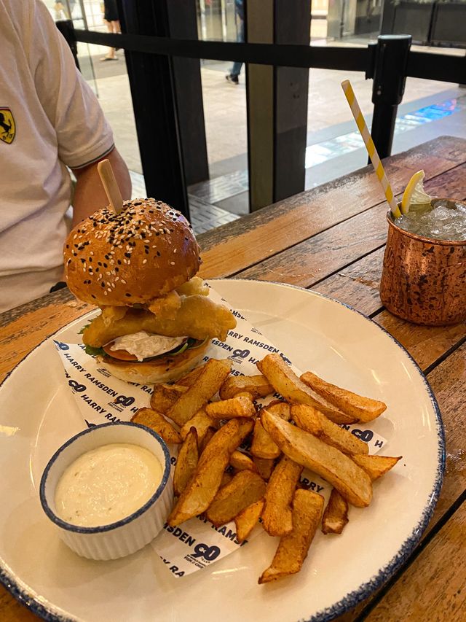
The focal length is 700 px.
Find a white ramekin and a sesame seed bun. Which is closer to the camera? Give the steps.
White ramekin: at (120, 529), depth ≈ 40.0 cm
Sesame seed bun: at (130, 254), depth ≈ 51.3 cm
Compare the depths: 40.0 < 51.3
Answer: white ramekin
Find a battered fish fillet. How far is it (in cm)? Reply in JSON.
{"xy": [175, 325], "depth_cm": 53.9}
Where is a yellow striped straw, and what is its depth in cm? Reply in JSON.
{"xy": [370, 147], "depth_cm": 54.8}
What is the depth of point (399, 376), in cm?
50.7
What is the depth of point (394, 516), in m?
0.416
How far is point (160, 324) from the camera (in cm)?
54.0
